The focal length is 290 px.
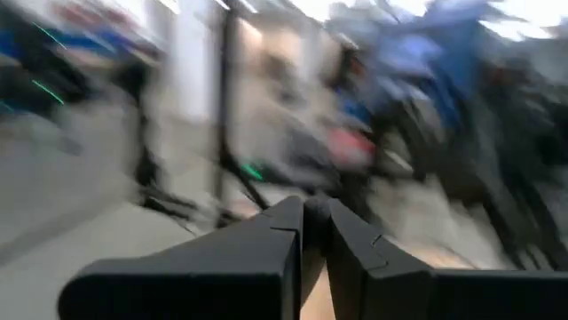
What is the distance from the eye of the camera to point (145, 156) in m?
0.82

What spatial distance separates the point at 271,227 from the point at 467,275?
0.161 feet

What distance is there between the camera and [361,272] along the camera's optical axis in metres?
0.06

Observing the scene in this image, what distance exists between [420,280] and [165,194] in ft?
3.02

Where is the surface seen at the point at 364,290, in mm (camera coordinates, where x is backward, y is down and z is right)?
(-60, 27, 17)

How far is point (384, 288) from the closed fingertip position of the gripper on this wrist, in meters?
0.06

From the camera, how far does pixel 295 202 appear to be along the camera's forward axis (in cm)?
9.9

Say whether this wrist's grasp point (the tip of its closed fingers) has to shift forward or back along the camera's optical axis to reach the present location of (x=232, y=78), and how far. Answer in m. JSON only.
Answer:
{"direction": "forward", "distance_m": 0.551}

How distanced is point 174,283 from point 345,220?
2.28 inches

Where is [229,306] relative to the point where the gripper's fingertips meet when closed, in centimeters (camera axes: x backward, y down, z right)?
(7.4, -0.1, -1.7)

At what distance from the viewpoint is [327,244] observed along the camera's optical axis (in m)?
0.09

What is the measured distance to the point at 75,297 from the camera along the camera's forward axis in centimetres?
3.5

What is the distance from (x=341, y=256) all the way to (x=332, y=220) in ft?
0.04

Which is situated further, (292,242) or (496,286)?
(292,242)

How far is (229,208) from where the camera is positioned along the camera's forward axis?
0.78 m

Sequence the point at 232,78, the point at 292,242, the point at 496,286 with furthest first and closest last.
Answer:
1. the point at 232,78
2. the point at 292,242
3. the point at 496,286

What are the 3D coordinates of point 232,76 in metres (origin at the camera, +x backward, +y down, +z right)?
(-0.659, -0.195, -0.119)

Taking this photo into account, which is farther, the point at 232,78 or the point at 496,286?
the point at 232,78

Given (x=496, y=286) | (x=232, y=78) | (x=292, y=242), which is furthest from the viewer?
(x=232, y=78)

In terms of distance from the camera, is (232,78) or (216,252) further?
(232,78)

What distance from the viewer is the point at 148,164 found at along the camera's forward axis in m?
0.82

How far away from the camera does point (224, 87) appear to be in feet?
2.18

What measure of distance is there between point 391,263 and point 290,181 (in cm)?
99.8

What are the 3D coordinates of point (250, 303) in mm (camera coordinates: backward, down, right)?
(-35, 17, -4)

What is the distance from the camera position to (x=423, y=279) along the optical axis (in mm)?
40

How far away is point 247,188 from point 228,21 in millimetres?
393
